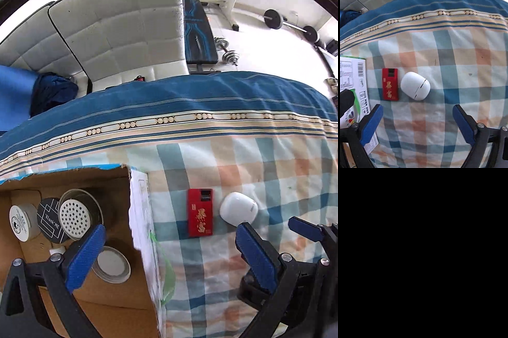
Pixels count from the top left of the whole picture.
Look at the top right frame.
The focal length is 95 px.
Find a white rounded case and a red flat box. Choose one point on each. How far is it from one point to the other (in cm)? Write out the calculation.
White rounded case: at (415, 86), depth ≈ 17.4 cm
Red flat box: at (390, 84), depth ≈ 19.4 cm
Gap in the image plane ≈ 5.4 cm
Depth gap = 19.4 - 17.4 = 2.0 cm
Total distance = √(gap in the image plane² + depth gap²) = √(5.4² + 2.0²) = 5.8 cm
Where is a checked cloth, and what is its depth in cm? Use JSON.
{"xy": [464, 74], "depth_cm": 16.2}
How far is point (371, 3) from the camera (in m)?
0.431
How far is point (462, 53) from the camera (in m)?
0.155
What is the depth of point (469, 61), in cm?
15.4
